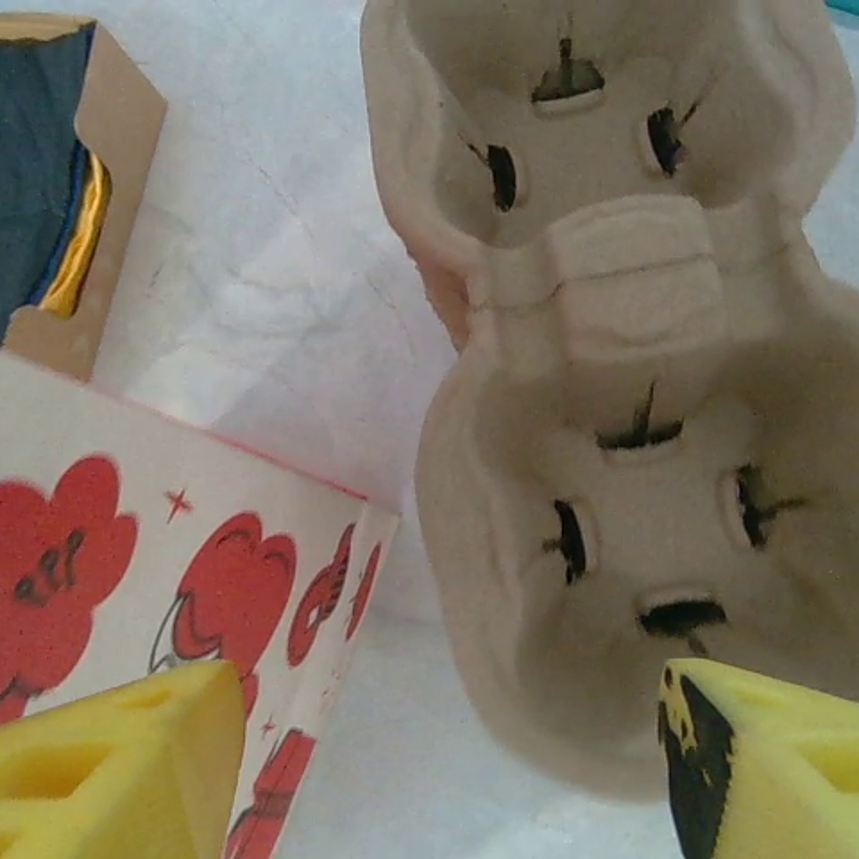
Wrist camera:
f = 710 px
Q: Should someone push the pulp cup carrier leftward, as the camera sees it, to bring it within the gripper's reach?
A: yes
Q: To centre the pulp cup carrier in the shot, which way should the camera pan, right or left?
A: right
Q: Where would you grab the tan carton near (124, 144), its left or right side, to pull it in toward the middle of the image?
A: right
